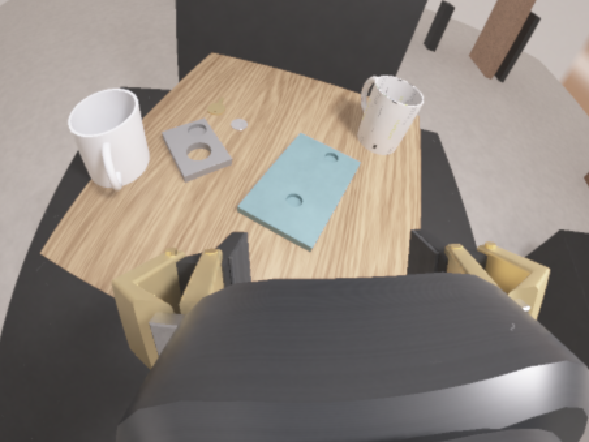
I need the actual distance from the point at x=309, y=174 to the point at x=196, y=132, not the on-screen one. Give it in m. approximately 0.174 m
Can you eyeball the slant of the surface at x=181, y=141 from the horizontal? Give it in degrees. approximately 2°
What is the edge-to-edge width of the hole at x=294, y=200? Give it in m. approximately 0.020 m
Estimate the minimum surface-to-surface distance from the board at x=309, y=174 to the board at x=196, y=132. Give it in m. approximately 0.048 m
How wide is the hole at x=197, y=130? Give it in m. approximately 0.028 m
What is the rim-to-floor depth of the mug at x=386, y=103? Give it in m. approximately 0.097 m
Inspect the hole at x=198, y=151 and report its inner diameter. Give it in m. approximately 0.034 m
